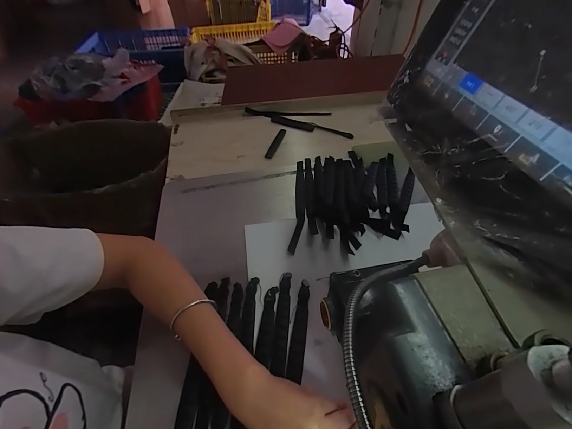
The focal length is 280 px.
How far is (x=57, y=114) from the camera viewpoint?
1.00m

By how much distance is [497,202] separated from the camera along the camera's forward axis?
0.507 feet

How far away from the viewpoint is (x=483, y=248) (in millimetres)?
150

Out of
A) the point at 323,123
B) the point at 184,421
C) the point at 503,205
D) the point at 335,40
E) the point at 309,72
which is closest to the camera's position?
the point at 503,205

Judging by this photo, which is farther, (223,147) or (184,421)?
(223,147)

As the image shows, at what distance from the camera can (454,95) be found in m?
0.20

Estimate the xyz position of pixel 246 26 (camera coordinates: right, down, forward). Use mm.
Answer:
(-308, -1475, 2193)

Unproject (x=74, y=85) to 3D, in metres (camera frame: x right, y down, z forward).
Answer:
(-0.709, -0.431, 0.935)

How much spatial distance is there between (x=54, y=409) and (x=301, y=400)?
0.21 m

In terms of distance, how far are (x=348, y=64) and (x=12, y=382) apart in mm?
1300

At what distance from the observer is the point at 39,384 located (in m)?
0.23

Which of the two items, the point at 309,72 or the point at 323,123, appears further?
the point at 309,72

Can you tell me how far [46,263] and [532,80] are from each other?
1.260ft

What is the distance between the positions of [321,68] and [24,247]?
3.818ft

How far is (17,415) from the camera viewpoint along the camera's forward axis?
7.89 inches

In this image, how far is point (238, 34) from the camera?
7.646ft

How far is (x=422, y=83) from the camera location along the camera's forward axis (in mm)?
229

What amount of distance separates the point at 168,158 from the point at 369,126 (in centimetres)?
48.5

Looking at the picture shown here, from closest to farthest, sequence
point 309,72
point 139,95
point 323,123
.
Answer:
point 323,123 → point 139,95 → point 309,72

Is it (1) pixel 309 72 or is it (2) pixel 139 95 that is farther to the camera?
(1) pixel 309 72

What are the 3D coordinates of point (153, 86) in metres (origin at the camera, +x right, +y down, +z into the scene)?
(-0.498, -0.481, 1.047)

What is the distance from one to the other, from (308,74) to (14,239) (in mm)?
1174

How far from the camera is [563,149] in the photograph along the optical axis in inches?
5.37
